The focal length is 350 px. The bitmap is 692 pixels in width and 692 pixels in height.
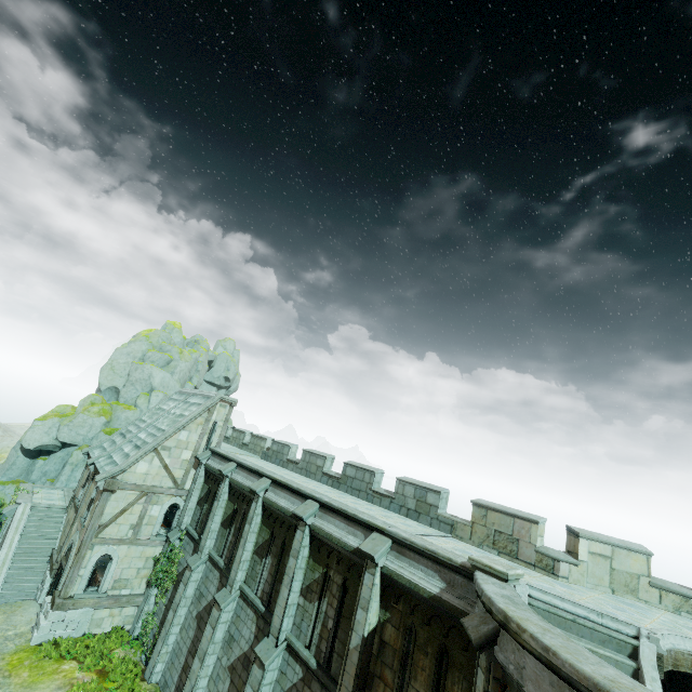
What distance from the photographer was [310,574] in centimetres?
1233

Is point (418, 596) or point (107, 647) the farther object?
point (107, 647)

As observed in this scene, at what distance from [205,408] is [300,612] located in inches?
528

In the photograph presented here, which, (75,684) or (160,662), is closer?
(75,684)

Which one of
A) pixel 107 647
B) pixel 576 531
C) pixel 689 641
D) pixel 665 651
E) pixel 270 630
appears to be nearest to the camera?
pixel 665 651

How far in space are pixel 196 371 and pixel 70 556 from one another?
2698cm

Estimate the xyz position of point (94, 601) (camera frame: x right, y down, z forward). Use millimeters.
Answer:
(-12885, 13107, 17734)

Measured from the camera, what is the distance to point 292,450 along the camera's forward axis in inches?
870

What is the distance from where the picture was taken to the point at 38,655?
15477 millimetres

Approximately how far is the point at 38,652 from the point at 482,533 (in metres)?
20.3

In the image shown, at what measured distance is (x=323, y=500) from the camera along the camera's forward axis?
12.9m

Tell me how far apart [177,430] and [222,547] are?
735 centimetres

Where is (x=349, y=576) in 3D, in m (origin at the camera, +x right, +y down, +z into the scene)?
(0.12, 7.43, 11.14)

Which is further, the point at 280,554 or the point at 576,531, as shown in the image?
the point at 280,554

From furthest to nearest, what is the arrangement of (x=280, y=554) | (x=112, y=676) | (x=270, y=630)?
(x=112, y=676), (x=280, y=554), (x=270, y=630)

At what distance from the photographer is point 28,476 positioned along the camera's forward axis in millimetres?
29141

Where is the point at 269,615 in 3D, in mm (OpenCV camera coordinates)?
(-2823, 9990, 12812)

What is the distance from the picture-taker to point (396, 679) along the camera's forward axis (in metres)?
8.98

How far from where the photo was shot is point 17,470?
29.2m

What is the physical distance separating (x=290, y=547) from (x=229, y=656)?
479 cm

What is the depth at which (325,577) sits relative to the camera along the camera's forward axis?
12.0 m

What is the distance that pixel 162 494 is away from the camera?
20.3m

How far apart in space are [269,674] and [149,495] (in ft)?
40.3
